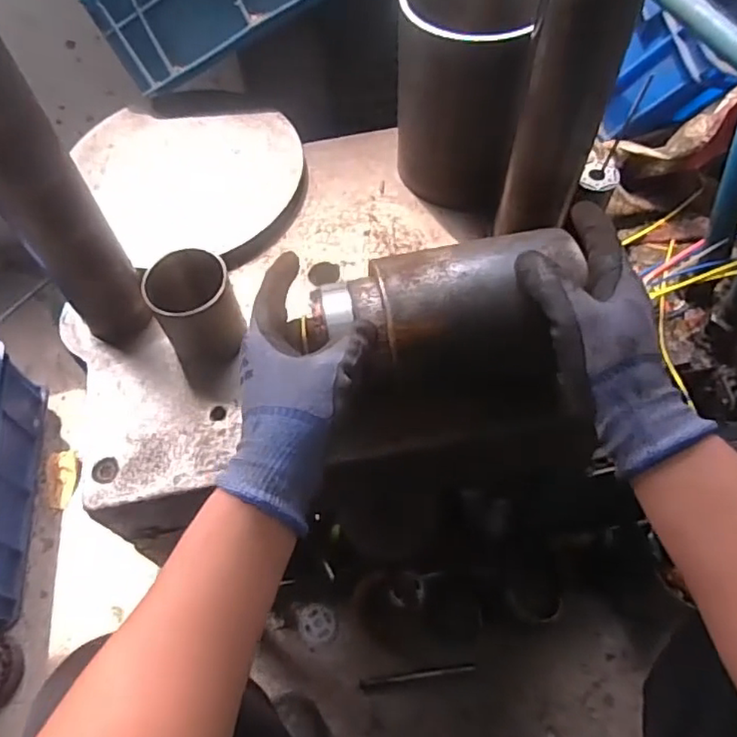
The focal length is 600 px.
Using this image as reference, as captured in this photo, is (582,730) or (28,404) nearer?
(582,730)

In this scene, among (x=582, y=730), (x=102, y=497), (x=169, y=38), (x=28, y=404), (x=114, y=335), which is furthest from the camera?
(x=28, y=404)

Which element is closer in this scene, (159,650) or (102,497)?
(159,650)

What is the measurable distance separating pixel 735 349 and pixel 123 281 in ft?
2.000

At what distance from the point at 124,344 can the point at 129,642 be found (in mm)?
300

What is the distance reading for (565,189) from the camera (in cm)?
51.9

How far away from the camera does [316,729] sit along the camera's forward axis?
0.769m

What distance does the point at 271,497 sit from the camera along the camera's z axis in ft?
1.177

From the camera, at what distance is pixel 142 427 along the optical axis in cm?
51.4

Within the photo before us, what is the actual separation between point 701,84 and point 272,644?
85.9cm

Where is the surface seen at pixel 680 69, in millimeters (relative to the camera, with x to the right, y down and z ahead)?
(341, -331, 670)

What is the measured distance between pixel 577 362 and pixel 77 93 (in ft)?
3.096

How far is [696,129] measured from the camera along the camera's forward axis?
0.671m

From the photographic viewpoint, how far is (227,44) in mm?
633

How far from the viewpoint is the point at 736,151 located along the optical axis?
20.95 inches

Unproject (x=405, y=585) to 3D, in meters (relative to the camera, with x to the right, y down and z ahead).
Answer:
(0.048, 0.302, 0.861)

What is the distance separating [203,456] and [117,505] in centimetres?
7.7

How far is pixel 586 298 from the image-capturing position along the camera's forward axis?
39.6 cm

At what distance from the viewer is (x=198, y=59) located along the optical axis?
0.638 meters

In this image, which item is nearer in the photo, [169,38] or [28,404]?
[169,38]

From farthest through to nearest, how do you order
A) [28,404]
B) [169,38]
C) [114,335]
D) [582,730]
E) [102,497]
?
[28,404] → [582,730] → [169,38] → [114,335] → [102,497]

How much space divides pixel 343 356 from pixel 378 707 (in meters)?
0.600

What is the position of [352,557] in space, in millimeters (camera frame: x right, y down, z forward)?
(-26, 260, 848)
